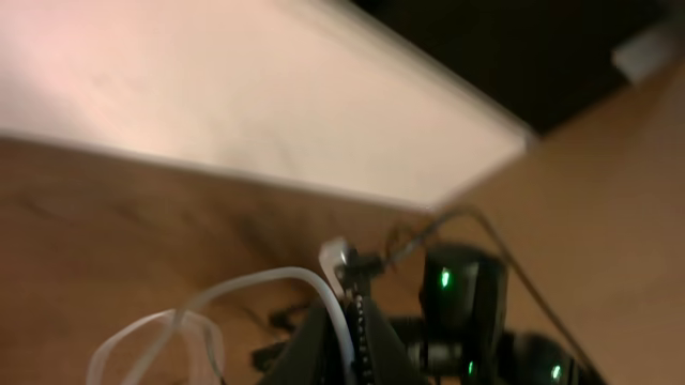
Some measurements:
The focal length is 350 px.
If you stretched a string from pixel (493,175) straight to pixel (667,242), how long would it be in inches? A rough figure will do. Roughly 16 inches.
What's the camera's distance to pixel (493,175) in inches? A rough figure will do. It's roughly 41 inches from the lens.
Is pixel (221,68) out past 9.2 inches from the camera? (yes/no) yes
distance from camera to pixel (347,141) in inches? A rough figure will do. Somewhere near 28 inches.
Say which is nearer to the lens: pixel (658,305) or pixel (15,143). Pixel (15,143), it seems.
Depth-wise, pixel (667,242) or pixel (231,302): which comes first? Pixel (231,302) is closer.
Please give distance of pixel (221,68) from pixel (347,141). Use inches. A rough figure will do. Just about 12 inches.
